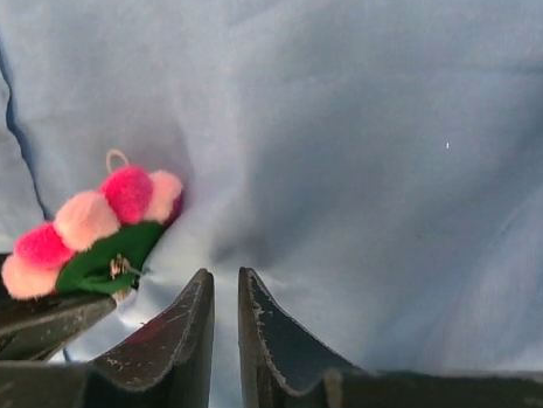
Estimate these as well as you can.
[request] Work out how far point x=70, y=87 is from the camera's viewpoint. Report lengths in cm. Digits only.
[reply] 16.3
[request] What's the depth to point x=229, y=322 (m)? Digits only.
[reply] 0.160
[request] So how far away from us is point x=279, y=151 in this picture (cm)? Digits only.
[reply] 13.6
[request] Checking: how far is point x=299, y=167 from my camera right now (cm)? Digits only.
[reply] 13.5
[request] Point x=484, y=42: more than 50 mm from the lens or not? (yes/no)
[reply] Yes.
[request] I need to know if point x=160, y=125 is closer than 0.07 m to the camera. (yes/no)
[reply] No.
